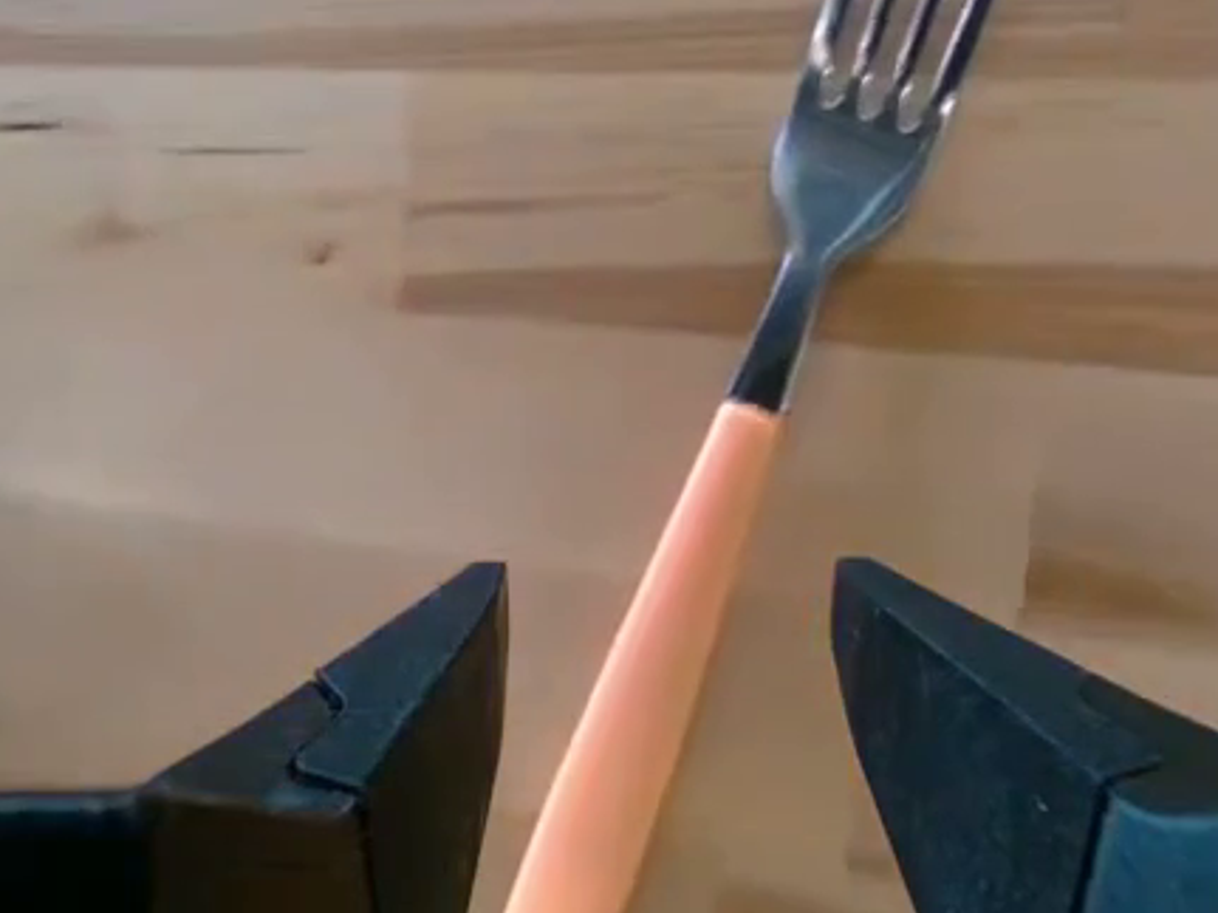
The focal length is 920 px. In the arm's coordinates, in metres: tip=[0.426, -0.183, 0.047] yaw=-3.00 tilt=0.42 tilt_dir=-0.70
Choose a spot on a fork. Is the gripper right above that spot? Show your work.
Fork: at (863, 131)
Where the gripper would land: (735, 538)
Gap right in the image ≈ 0.021 m
Gap up in the image ≈ 0.067 m
Image right, in the arm's axes = (cos(yaw), sin(yaw)) = (cos(-3.00), sin(-3.00)) = (-0.990, -0.141)
Image up, in the arm's axes = (-sin(yaw), cos(yaw)) = (0.141, -0.990)
Move = gap right × image right + gap up × image up = 0.021 × (-0.990, -0.141) + 0.067 × (0.141, -0.990) = (-0.011, -0.069) m
Goal = tip + move = (0.426, -0.183) + (-0.011, -0.069) = (0.415, -0.252) m
Length of the move = √((-0.011)² + (-0.069)²) = 0.070 m
Lined up (within 0.02 m)? 0.070 ≥ 0.02, so no
